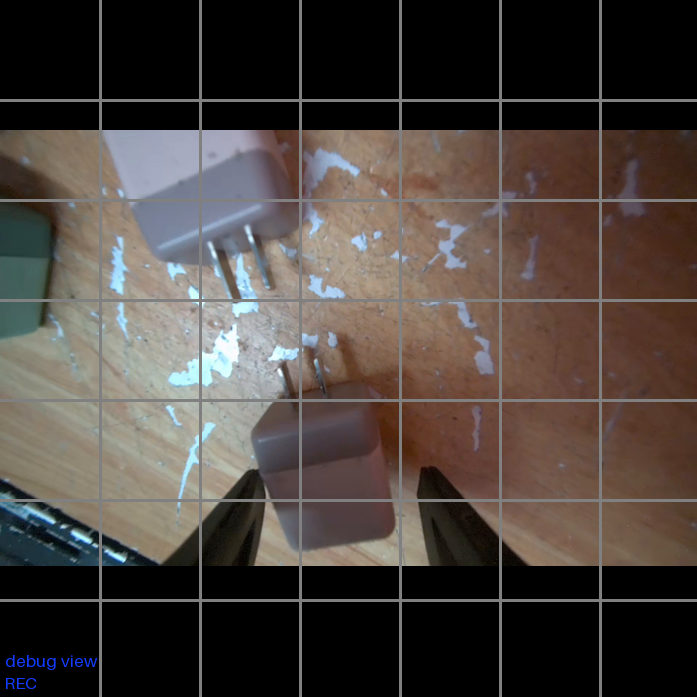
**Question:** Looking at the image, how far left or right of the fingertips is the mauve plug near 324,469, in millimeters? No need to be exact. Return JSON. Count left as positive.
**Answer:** {"left_mm": 6}

